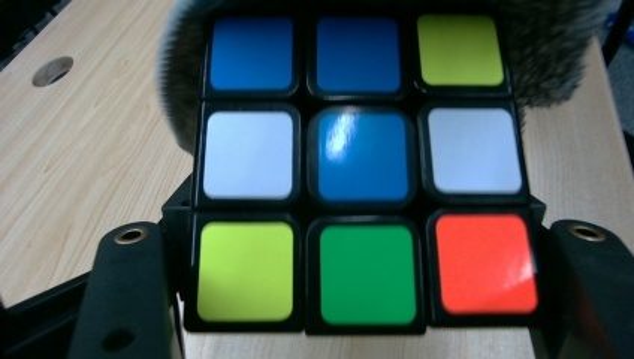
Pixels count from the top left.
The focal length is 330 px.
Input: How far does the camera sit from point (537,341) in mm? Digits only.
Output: 70
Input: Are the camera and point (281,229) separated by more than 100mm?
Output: No
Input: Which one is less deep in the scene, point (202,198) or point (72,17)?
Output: point (202,198)
